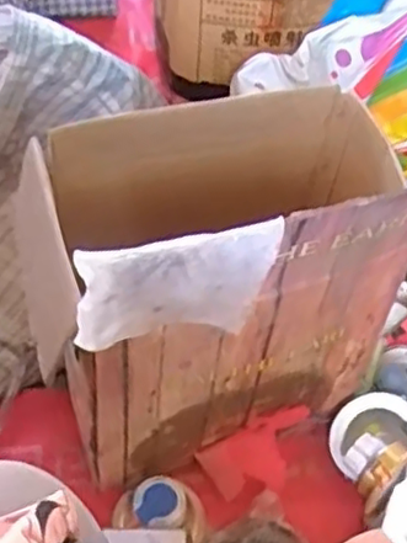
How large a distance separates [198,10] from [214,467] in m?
0.72

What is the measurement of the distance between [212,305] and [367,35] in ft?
2.67

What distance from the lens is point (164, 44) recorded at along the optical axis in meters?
1.32

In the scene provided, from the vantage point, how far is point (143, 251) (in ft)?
1.59

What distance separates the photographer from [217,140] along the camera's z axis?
799 mm

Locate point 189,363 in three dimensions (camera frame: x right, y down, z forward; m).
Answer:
(-0.012, 0.080, 0.664)

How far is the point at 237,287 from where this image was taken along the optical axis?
1.748 ft

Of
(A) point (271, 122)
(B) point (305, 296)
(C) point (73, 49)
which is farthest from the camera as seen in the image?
(C) point (73, 49)

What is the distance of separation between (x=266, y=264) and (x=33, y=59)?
58.8 cm

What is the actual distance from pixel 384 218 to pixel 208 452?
0.37 meters

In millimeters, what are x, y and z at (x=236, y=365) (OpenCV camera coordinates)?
(30, 84, 688)

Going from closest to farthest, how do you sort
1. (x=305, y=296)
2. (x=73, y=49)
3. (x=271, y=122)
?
(x=305, y=296) → (x=271, y=122) → (x=73, y=49)

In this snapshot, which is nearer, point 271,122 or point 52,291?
point 52,291

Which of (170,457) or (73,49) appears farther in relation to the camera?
(73,49)

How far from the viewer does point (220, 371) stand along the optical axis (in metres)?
0.69

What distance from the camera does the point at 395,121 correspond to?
1.24m

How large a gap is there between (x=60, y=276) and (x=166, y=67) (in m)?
0.79

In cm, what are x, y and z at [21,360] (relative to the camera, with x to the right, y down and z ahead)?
(-22.5, 10.9, 94.8)

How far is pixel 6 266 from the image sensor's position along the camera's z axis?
3.336ft

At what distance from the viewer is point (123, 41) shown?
1496 millimetres

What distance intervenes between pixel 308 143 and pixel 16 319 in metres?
0.44

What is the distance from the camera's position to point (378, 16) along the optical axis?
3.959 feet
